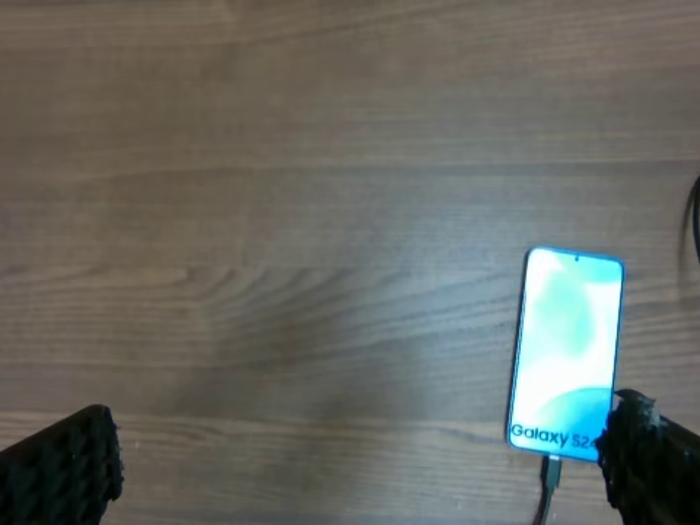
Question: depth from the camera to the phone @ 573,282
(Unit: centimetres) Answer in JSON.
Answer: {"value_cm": 37.5}

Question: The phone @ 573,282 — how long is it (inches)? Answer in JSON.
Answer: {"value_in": 6.2}

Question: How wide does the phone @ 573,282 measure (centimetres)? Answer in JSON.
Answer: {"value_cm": 7.4}

